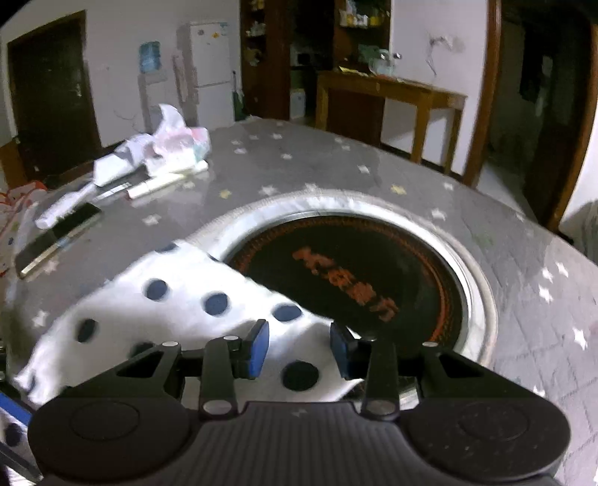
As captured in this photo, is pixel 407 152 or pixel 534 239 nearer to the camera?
pixel 534 239

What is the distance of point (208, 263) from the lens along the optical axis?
217 millimetres

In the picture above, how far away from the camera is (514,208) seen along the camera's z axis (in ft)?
5.825

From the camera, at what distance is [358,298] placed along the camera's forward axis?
0.234 meters

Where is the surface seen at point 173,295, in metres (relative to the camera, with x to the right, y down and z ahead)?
(-0.093, 0.027, 0.190)

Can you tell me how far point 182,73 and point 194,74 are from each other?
0.307m

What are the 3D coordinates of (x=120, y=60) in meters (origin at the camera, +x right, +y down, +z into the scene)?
(-2.110, -2.344, 2.121)

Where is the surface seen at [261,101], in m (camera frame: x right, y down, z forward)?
(-0.495, -2.070, 3.227)

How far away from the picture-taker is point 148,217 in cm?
32.4

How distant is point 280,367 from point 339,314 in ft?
0.293

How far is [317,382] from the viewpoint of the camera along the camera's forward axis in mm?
137

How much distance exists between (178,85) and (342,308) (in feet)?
11.883

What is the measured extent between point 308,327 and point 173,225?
22.5 cm

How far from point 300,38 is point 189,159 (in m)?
3.929

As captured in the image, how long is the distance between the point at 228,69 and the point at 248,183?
3228 mm

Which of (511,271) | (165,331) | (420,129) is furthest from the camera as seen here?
(420,129)

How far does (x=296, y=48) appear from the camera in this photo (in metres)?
3.047

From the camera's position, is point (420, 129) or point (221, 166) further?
point (420, 129)

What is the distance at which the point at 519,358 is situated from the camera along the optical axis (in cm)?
17.0

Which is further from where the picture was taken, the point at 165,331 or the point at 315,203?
the point at 315,203

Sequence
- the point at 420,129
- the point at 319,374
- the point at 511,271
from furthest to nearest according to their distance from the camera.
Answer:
the point at 420,129 > the point at 511,271 > the point at 319,374

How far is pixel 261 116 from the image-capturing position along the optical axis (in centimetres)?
334.8

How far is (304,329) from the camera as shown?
165 mm
